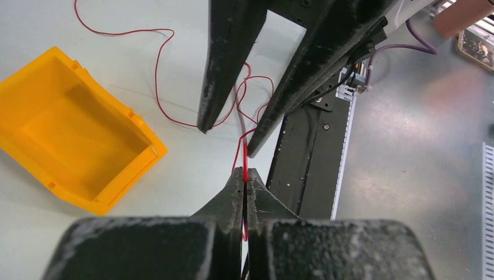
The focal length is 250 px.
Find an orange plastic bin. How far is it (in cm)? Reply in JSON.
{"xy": [77, 138], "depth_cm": 35.1}
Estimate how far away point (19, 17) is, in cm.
36.8
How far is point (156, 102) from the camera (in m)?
0.39
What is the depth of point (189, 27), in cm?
43.5
